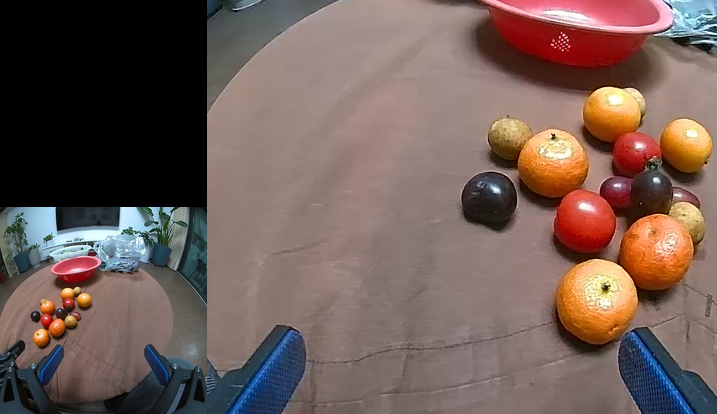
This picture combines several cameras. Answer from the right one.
- Can you see whether the point at (x=397, y=335) or the brown cloth at (x=362, y=172) is farther from the camera?
= brown cloth at (x=362, y=172)
- Depth reading at the red tomato at (x=585, y=220) in centimetres?
= 18.0
- What margin of depth does the point at (x=709, y=89) have over the dark plum at (x=489, y=198) in centimetres?
= 10.8
